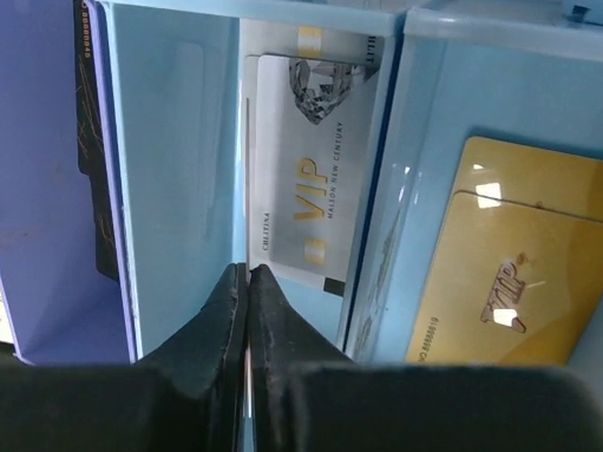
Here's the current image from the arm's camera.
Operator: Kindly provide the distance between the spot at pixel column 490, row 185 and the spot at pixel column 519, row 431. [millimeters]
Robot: Looks like 156 millimetres.
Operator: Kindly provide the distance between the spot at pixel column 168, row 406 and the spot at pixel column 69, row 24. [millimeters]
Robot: Looks like 207 millimetres.
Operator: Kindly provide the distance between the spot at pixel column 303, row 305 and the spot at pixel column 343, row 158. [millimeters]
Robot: Looks like 72 millimetres.
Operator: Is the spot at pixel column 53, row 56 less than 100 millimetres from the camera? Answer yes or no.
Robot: no
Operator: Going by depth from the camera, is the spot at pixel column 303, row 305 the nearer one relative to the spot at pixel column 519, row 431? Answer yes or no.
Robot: no
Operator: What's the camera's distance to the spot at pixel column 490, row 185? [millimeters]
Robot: 178 millimetres, roughly.
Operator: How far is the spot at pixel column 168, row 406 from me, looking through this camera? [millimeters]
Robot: Maybe 35 millimetres.
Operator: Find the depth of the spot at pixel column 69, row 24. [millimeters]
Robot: Maybe 197 millimetres.
